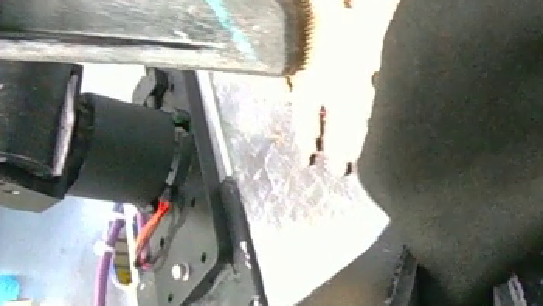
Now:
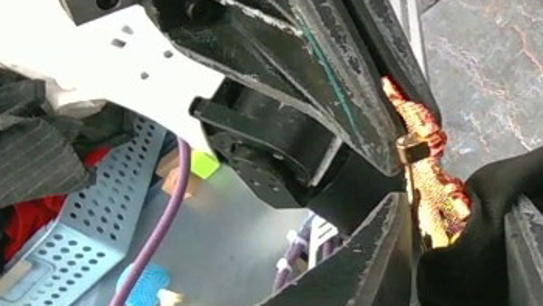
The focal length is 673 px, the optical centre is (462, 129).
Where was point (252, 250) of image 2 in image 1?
[77, 239]
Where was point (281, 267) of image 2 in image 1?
[102, 252]
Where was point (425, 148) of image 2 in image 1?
moved
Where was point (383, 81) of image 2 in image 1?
moved
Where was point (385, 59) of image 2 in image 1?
moved
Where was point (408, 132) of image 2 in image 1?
moved
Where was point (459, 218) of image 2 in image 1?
moved
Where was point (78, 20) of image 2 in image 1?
out of view
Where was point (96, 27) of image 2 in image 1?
out of view
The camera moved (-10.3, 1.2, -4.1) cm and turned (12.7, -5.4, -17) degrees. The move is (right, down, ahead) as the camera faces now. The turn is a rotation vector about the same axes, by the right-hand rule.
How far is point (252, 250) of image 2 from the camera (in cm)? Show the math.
Match in image 1: (77, 239)
Lens distortion: small
Corrected for the turn = (77, 239) rotated by (-12.7, 5.4, 17) degrees = (106, 278)
Parallax in x = 106 − 252 = -146 px
Pixels from centre = 106 − 462 = -356 px
Depth = (focal length × move right − pixels from centre × move ahead) ÷ parallax = (673 × (-10.3) − (-356) × (-4.1)) ÷ (-146) = (-6931.9 − 1459.6) ÷ (-146) = -8391.5 ÷ (-146) = 57.5 cm
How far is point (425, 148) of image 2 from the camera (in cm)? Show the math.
Match in image 1: it moved, so can't triangulate
Depth ≈ 14.1 cm
